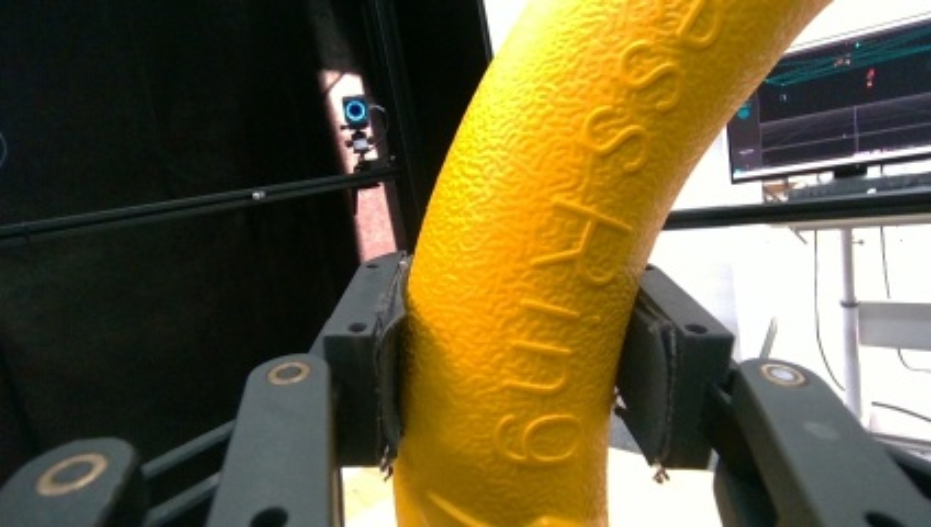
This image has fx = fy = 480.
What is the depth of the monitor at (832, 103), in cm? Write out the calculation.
Actual span ≈ 35.8 cm
Edge pixels: (818, 42), (849, 174)
Span in pixels = sqrt((849 - 818)^2 + (174 - 42)^2) = 136 px
Depth = focal length * actual span / span in pixels = 480 * 35.8 / 136 = 126.4 cm
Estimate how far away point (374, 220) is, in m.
1.566
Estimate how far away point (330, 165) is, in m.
1.404
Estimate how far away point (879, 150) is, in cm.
122.1
